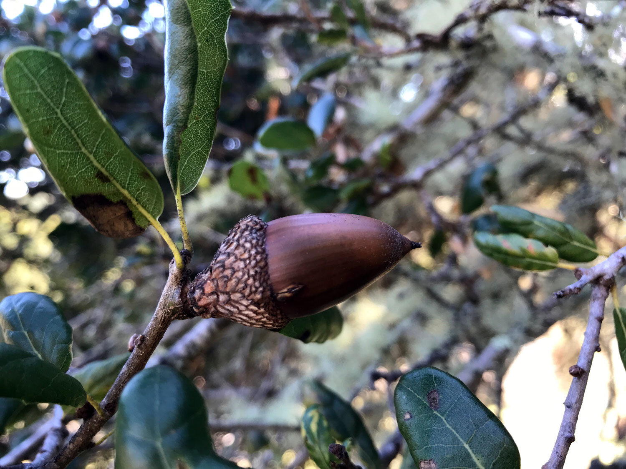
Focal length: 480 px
Is the leaf midrib at (80, 141) nearer to the point the photo was taken from than the small green leaf at (548, 232)? Answer yes or no. yes
From where this photo was taken, how far away is the acorn at (295, 267) in millimeters? Tell me briefly. 64 mm.
distance from camera to the leaf stem at (182, 221) in millimeters? Tell me briefly. 64 mm, roughly.
how far is the leaf stem at (182, 221) from the leaf midrib at (80, 141) in real life
I need it in millimeters. Tell me briefly. The distance is about 16 mm.
please estimate depth for point (171, 16)
I need it in millimeters. Tell me briefly. The depth is 63 mm.
How far is point (201, 5) from where the picture was taken in millimeters? Tell me briefly. The camera is 63 mm from point (201, 5).
Is point (64, 125) nearer than 80 mm to the camera or not? Answer yes or no. yes
What's the depth to point (203, 288) in millimeters? Tell me briefly. 65 mm or so.
